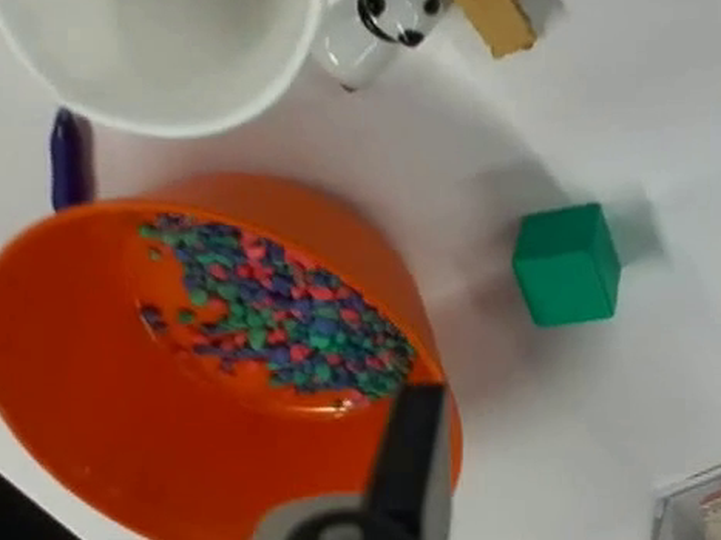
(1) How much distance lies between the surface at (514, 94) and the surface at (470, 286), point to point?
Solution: 9 cm.
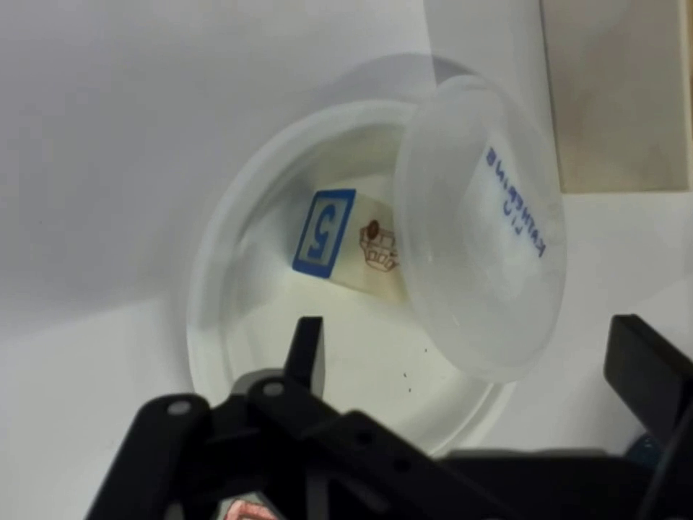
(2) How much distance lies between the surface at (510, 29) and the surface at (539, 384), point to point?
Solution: 17 cm.
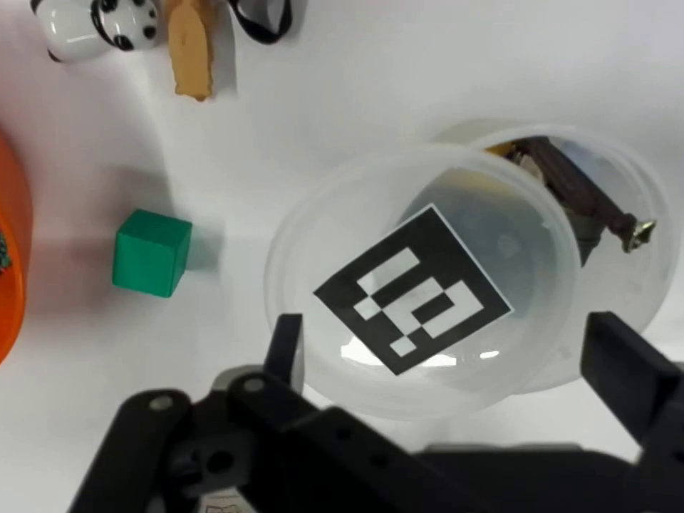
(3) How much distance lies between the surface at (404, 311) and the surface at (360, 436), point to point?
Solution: 12 cm.
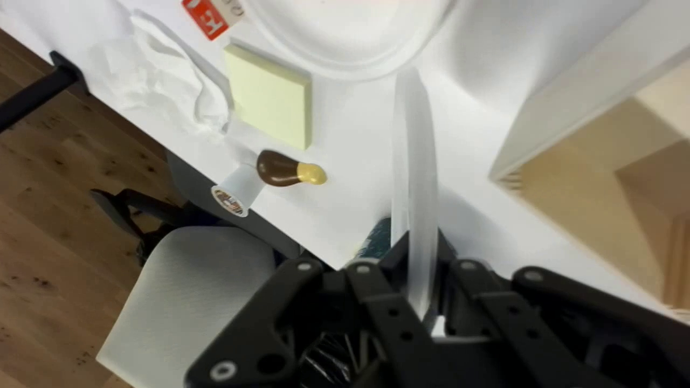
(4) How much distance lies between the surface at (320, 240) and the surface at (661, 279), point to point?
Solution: 39 cm.
